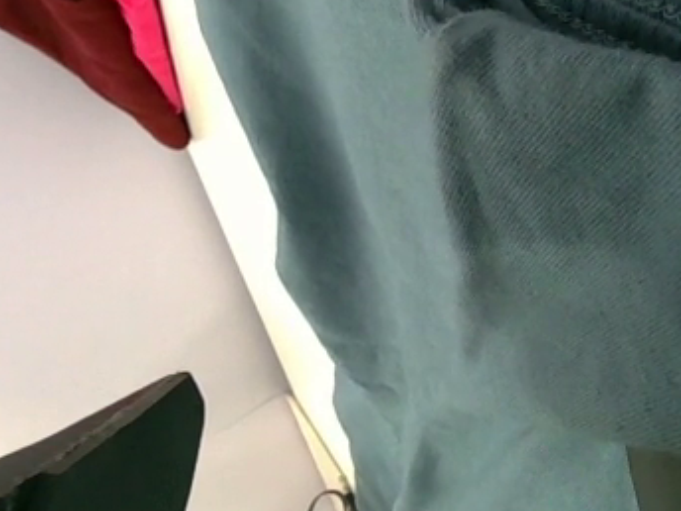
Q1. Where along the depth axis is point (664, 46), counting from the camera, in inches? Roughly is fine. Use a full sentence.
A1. From the lens, point (664, 46) is about 4 inches away.

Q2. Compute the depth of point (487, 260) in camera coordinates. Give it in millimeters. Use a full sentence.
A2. Point (487, 260) is at a depth of 122 millimeters.

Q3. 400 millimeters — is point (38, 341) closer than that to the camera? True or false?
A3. false

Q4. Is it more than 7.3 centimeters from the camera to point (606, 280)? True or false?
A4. true

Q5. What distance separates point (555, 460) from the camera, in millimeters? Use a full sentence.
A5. Point (555, 460) appears at a camera distance of 190 millimeters.

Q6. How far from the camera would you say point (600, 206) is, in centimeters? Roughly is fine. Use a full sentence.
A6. Looking through the camera, point (600, 206) is about 10 centimeters away.

